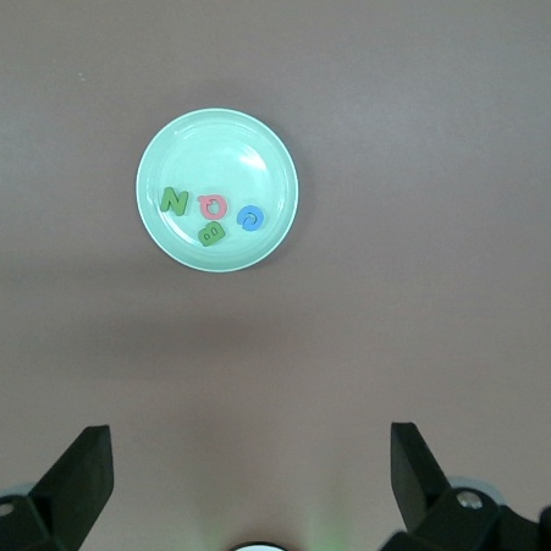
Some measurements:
Estimate the plate near x=215, y=181's real width, not how big it looks in the image. Report lengths in inches. Tell me briefly.
7.7 inches wide.

